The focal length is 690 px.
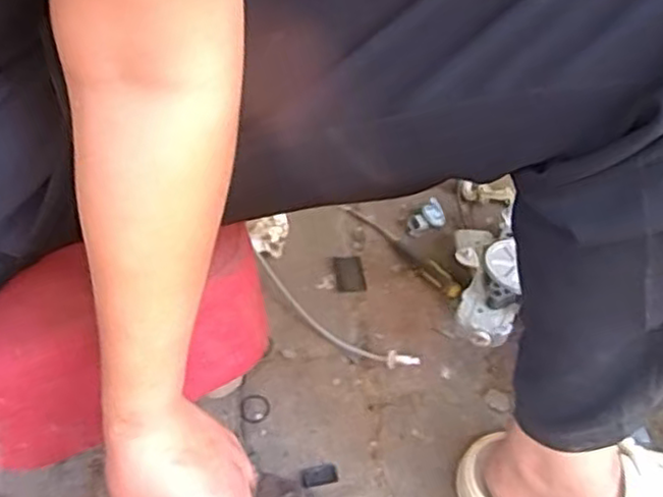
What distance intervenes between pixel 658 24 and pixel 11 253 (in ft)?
1.130

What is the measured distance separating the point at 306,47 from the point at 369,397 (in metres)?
0.408

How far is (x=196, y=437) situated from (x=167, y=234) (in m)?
0.169

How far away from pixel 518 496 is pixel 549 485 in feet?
0.128

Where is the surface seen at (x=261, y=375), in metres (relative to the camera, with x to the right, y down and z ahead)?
(-0.067, 0.120, 0.655)

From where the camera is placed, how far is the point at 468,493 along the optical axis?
56.5cm

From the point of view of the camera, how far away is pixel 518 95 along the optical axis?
0.925 feet

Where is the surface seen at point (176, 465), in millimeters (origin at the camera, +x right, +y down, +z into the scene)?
(-94, 132, 418)

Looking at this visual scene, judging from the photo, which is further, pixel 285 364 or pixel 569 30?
pixel 285 364

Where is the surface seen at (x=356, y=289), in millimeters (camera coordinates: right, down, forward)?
(26, 43, 715)

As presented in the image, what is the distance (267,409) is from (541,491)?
0.818 ft

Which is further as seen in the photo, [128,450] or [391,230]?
[391,230]

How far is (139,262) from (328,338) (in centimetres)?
36.5

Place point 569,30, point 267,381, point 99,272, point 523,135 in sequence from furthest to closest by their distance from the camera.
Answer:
point 267,381 → point 99,272 → point 523,135 → point 569,30

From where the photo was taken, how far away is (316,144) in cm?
33.5

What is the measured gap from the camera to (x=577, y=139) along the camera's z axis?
0.941 feet

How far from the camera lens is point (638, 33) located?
0.255 metres

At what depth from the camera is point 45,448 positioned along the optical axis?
1.757 ft

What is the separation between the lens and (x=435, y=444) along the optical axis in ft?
2.019

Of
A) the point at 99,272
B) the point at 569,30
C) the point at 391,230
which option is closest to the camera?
the point at 569,30

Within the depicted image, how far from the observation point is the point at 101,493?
1.994 ft

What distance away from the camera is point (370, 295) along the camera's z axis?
0.714 metres

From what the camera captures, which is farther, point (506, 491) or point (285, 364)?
point (285, 364)
